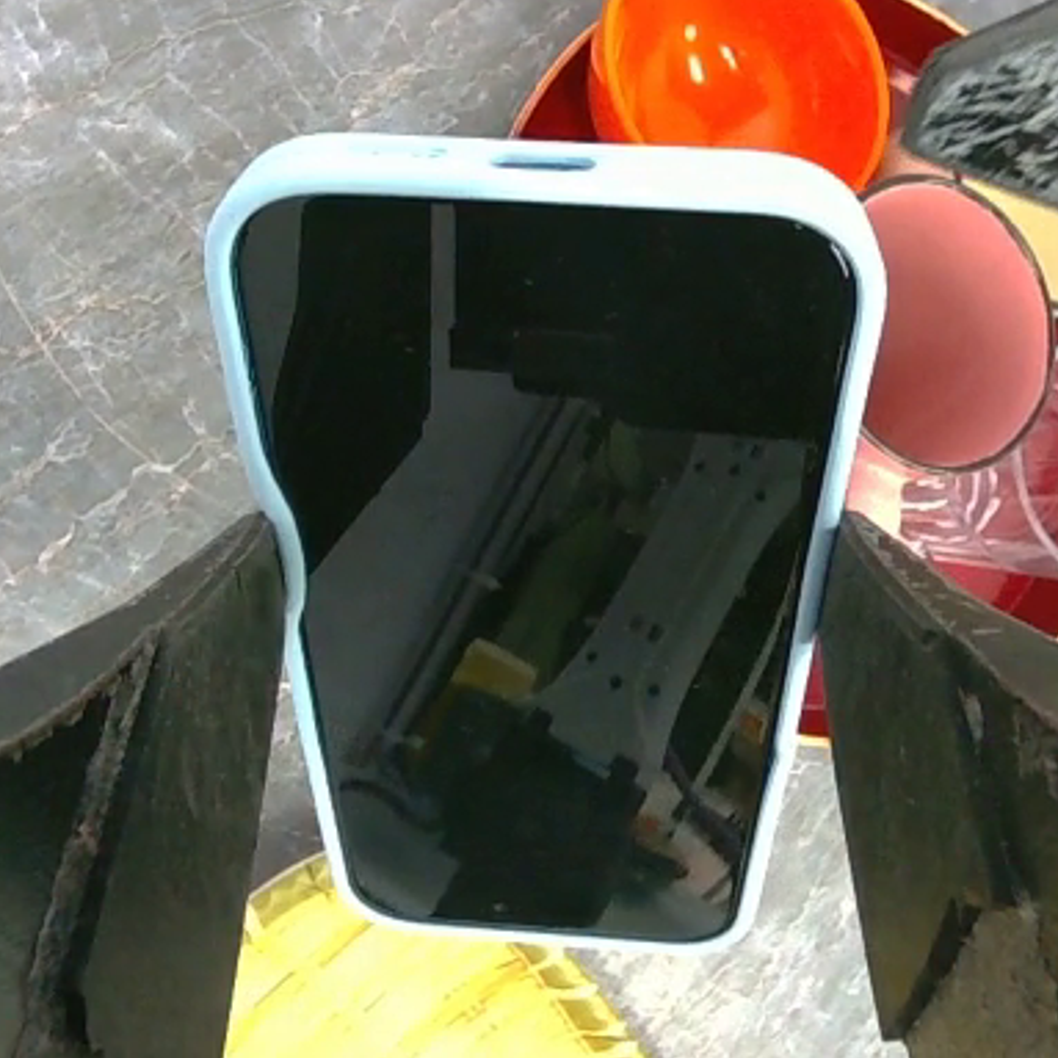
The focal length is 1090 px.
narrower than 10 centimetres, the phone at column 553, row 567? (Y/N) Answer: Y
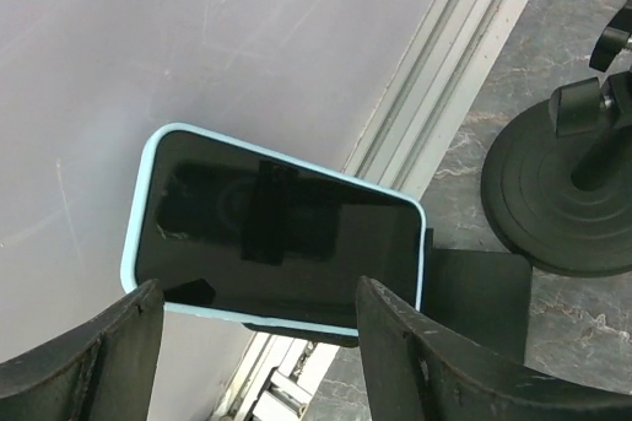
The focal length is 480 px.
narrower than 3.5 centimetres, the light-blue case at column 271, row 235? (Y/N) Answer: N
